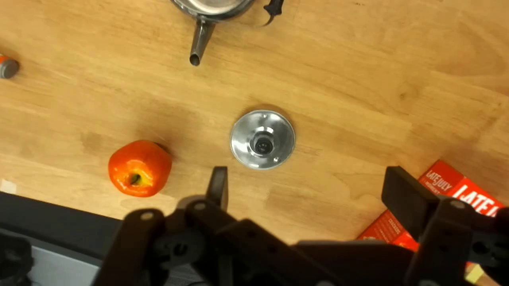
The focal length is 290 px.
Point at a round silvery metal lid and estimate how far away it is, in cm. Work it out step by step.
Location: (262, 138)
Endpoints: (230, 139), (295, 139)
Span in pixels = 295 − 230 = 65 px
True span ≈ 9.4 cm
Depth = focal length × true span ÷ span in pixels = 290 × 9.4 ÷ 65 = 41.9 cm
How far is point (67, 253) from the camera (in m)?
0.932
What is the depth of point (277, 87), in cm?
40.5
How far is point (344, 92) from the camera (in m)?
0.407
